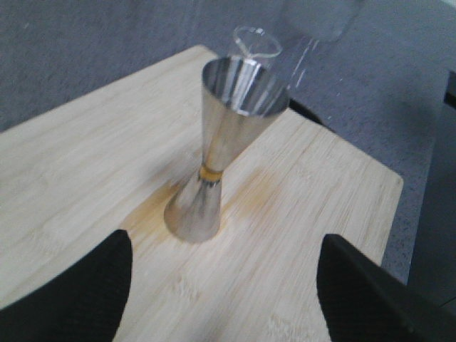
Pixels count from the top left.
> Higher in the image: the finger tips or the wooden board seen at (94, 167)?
the wooden board seen at (94, 167)
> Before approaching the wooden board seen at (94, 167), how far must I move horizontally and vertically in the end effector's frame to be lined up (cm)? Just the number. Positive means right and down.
(-9.6, 2.6)
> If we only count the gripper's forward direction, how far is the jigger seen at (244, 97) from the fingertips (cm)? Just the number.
10.5
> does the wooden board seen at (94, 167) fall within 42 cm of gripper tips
yes
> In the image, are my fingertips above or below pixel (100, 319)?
above
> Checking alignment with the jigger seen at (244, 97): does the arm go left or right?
right
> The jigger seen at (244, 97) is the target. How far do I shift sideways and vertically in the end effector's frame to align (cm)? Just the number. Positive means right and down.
(1.1, -3.2)
